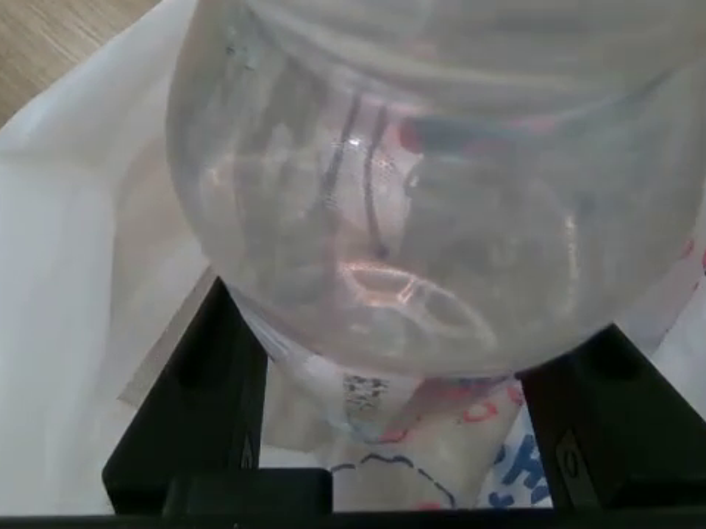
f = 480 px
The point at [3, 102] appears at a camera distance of 25.1 cm.
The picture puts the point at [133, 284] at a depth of 20.7 cm.
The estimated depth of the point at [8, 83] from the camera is 25.5 cm.
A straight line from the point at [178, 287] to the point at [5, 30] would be 19.8 cm long.
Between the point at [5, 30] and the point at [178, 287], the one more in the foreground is the point at [178, 287].
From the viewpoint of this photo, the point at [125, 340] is 20.2 cm away.
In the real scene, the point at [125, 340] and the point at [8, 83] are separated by 16.9 cm, point to point.
